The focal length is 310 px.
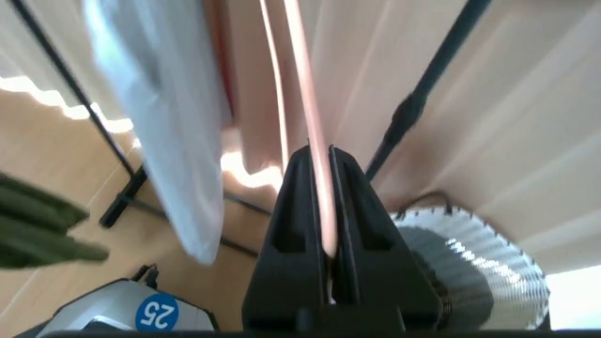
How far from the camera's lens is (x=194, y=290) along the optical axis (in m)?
0.963

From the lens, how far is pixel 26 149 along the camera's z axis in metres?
1.084

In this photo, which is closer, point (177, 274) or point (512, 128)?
point (512, 128)

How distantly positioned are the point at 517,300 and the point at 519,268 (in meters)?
0.078

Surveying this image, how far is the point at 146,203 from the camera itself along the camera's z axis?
105.2 cm

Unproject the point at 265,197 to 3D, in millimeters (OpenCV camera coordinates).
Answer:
(-126, 96, 1135)

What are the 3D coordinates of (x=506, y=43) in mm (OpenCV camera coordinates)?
(322, -200, 465)

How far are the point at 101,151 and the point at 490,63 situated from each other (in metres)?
1.207

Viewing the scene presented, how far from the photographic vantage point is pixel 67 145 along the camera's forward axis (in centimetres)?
110.2

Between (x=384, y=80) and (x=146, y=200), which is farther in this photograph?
(x=146, y=200)

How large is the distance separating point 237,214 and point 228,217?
31 mm

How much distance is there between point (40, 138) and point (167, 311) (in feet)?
2.917

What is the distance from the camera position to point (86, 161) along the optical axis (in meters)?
1.082

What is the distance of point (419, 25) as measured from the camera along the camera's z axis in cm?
47.1

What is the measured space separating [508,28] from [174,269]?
103.6 cm

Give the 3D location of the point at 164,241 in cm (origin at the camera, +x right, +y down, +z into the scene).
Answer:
(-44.6, 23.2, 100.5)

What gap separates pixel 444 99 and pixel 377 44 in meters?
0.173

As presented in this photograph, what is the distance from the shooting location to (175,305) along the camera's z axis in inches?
28.22

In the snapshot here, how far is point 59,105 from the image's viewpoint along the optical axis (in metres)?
1.161

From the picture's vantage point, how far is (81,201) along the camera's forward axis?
1019mm

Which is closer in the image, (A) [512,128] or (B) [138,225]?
(A) [512,128]
